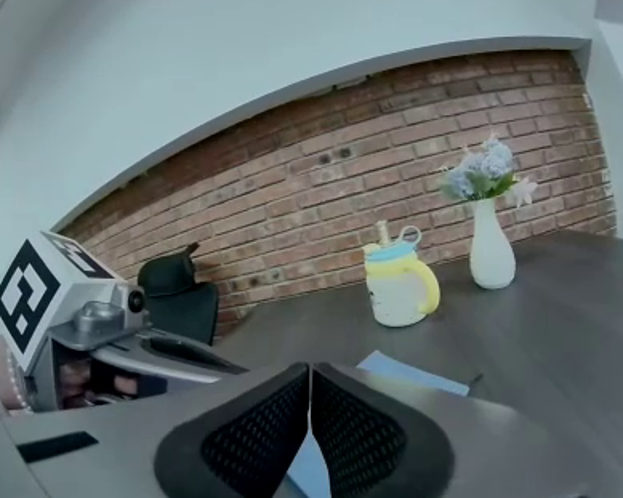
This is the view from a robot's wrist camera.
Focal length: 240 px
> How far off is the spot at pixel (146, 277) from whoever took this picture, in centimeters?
Relative to the camera, the spot at pixel (146, 277) sits at a depth of 82.4 cm.
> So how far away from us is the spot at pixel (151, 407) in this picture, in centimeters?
The distance between the lens and the spot at pixel (151, 407) is 5.7 cm.
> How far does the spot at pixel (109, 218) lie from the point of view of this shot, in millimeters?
From the lens, the spot at pixel (109, 218) is about 1055 mm away.
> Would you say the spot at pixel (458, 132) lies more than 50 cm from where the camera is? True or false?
True
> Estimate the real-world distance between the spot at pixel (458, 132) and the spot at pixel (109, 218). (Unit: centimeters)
The direct distance between the spot at pixel (458, 132) and the spot at pixel (109, 218) works out to 163.1 cm.
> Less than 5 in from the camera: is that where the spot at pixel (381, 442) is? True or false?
True
